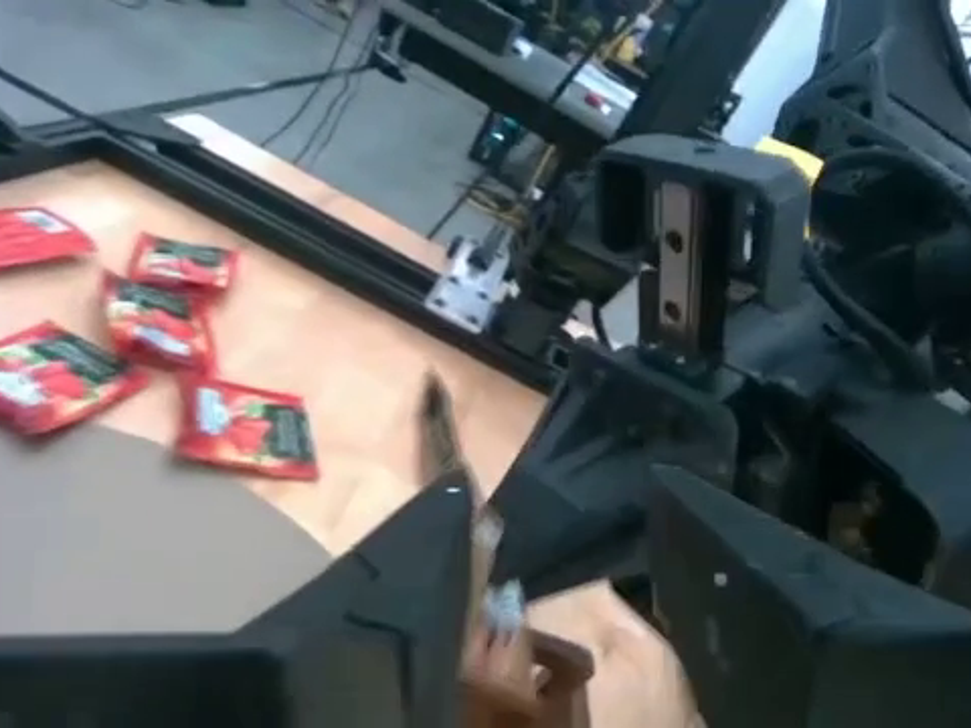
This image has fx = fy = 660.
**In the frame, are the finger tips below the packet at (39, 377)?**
Yep.

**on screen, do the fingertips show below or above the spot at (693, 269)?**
Below.

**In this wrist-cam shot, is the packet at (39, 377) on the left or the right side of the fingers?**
left

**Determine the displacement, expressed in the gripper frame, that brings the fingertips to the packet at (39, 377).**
9.0 in left, 2.1 in down, 7.7 in forward.

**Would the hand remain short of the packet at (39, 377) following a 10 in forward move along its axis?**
Nope.

